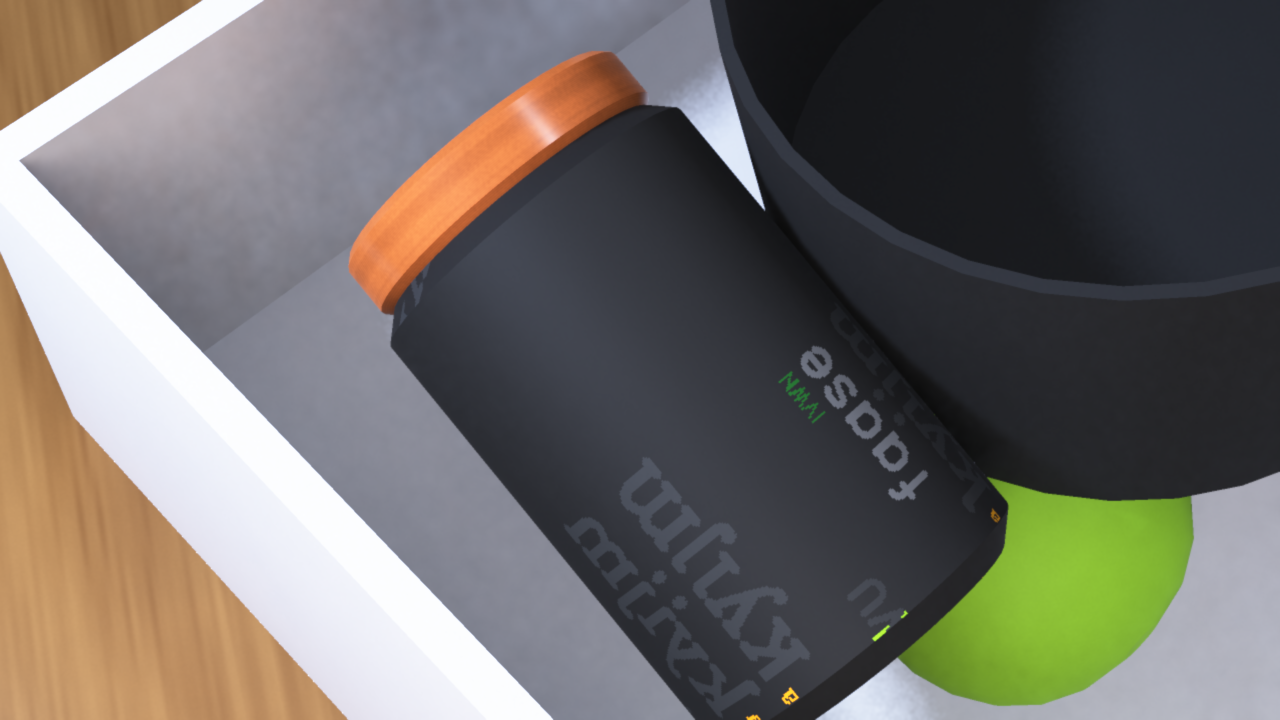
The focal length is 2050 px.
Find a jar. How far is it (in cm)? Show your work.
Position in the image: (677, 397)
Endpoints: (456, 136), (892, 660)
Size in the image = sqrt((892 - 456)^2 + (660 - 136)^2) = 682 px
Physical size ≈ 13.3 cm
Distance from the camera = focal length * physical size / size in the image = 2050 * 13.3 / 682 = 40.0 cm
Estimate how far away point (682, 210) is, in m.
0.407
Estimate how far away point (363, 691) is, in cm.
47.8
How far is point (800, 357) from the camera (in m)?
0.405
